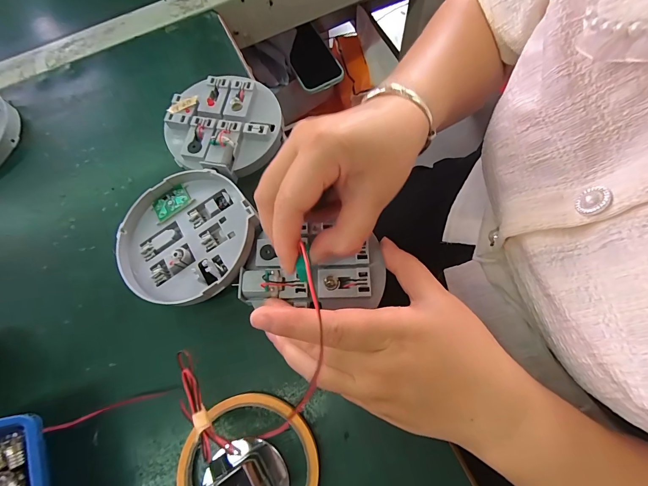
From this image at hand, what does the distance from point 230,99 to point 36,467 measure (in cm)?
28.5

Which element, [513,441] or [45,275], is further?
[45,275]

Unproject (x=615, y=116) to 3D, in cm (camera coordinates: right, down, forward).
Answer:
(15.9, -6.9, 18.0)

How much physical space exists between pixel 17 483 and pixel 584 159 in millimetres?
368

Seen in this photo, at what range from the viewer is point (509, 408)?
183 millimetres

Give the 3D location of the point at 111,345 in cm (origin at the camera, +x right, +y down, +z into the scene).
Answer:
(-15.9, 7.6, 24.7)

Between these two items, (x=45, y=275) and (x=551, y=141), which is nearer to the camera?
(x=551, y=141)

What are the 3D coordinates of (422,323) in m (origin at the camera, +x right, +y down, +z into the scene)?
(0.056, 0.046, 0.188)

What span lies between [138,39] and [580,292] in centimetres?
45.2

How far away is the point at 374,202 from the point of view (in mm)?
202

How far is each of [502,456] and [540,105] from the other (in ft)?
0.680

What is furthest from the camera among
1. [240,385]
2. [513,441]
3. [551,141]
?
[240,385]

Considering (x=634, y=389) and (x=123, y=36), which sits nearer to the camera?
(x=634, y=389)

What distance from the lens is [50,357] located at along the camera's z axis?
0.816 feet

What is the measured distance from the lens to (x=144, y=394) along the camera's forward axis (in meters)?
0.236

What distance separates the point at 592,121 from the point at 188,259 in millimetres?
273

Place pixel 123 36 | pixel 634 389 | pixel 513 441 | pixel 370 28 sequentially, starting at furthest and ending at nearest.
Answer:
pixel 370 28
pixel 123 36
pixel 513 441
pixel 634 389

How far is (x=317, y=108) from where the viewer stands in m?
0.656

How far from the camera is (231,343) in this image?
250mm

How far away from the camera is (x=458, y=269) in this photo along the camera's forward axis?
0.347 metres

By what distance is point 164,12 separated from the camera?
0.361 meters

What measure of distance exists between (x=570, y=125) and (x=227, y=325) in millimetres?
262

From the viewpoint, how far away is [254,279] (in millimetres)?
235
